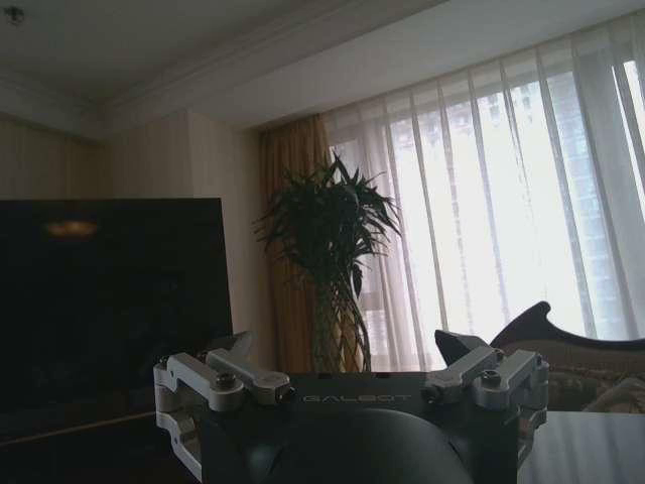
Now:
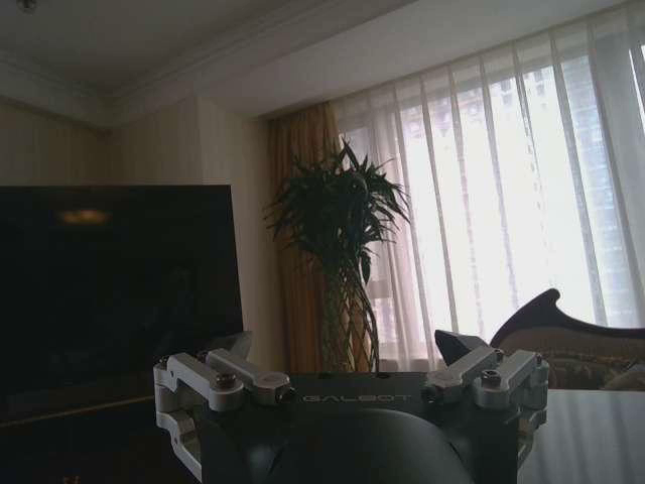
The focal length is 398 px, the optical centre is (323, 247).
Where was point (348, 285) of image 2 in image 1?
[339, 299]
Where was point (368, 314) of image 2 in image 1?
[360, 327]
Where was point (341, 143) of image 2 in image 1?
[331, 156]
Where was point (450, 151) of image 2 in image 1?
[440, 164]
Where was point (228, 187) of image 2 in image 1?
[218, 200]
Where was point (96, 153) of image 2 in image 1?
[85, 166]
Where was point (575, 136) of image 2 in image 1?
[562, 149]
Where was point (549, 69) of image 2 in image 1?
[535, 83]
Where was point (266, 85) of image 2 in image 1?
[257, 98]
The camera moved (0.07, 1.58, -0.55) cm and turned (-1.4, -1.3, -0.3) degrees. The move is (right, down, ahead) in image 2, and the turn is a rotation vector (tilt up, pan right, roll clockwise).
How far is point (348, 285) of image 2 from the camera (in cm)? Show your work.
In image 1: (339, 299)
Lens distortion: small
With the camera's turn undone = (339, 299) rotated by (1.4, 1.3, 0.3) degrees = (348, 289)
Parallax in y = 289 - 285 = 4 px, too small to triangulate
Estimated depth ≈ 202.3 cm
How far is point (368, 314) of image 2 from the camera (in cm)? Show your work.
In image 1: (360, 327)
Lens distortion: small
With the camera's turn undone = (360, 327) rotated by (1.4, 1.3, 0.3) degrees = (369, 317)
Parallax in y = 317 - 314 = 3 px, too small to triangulate
Estimated depth ≈ 198.4 cm
